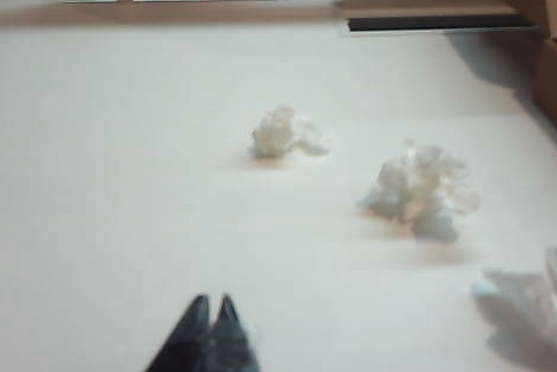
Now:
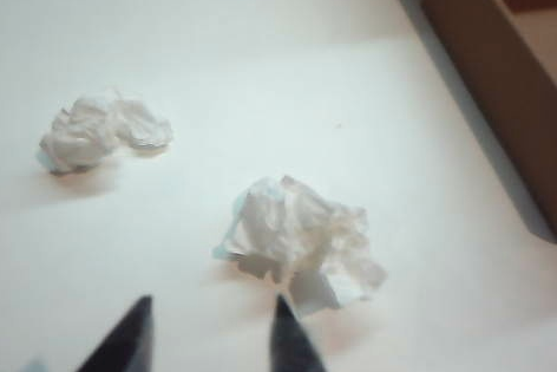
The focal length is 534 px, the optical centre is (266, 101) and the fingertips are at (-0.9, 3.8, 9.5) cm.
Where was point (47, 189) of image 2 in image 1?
[248, 164]
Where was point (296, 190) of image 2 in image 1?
[416, 147]
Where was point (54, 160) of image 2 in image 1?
[258, 142]
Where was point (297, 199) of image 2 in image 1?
[416, 151]
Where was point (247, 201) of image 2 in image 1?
[382, 168]
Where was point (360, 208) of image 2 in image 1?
[462, 162]
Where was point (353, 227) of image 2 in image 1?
[456, 172]
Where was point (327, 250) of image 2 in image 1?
[436, 184]
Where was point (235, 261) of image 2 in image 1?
[372, 210]
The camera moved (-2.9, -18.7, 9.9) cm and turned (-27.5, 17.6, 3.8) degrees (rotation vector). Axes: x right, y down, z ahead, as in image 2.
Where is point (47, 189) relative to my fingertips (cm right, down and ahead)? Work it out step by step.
Same point in image 1: (248, 164)
Lens distortion: small
Without the rotation = (248, 164) rotated by (27.5, -17.6, -3.8) degrees = (62, -101)
Parallax in y = -101 − 189 = -290 px
Pixels from centre = -101 − 101 = -202 px
Depth = (focal length × move down − pixels from centre × move ahead) ÷ parallax = (534 × (-18.7) − (-202) × 9.9) ÷ (-290) = (-9985.8 − (-1999.8)) ÷ (-290) = -7986 ÷ (-290) = 27.5 cm
Right of the camera = (x − centre x) × depth ÷ focal length = (47 − 266) × 27.5 ÷ 534 = -11.3 cm
Down from the camera = (y − centre y) × depth ÷ focal length = (189 − 101) × 27.5 ÷ 534 = 4.5 cm
From the fingertips = (right, down, depth) − fingertips = (-11.3, 4.5, 27.5) − (-0.9, 3.8, 9.5) = (-10.4, 0.7, 18.0) cm
If I closed now, would that point be between the fingertips? no
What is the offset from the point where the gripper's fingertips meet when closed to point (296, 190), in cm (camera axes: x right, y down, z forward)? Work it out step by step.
Same point in image 1: (416, 147)
Lens distortion: small
Without the rotation = (416, 147) rotated by (27.5, -17.6, -3.8) degrees = (244, -125)
Parallax in y = -125 − 190 = -315 px
Pixels from centre = -125 − 101 = -226 px
Depth = (focal length × move down − pixels from centre × move ahead) ÷ parallax = (534 × (-18.7) − (-226) × 9.9) ÷ (-315) = (-9985.8 − (-2237.4)) ÷ (-315) = -7748.4 ÷ (-315) = 24.6 cm
Right of the camera = (x − centre x) × depth ÷ focal length = (296 − 266) × 24.6 ÷ 534 = 1.4 cm
Down from the camera = (y − centre y) × depth ÷ focal length = (190 − 101) × 24.6 ÷ 534 = 4.1 cm
From the fingertips = (right, down, depth) − fingertips = (1.4, 4.1, 24.6) − (-0.9, 3.8, 9.5) = (2.3, 0.3, 15.1) cm
If I closed now, would that point be between the fingertips? no
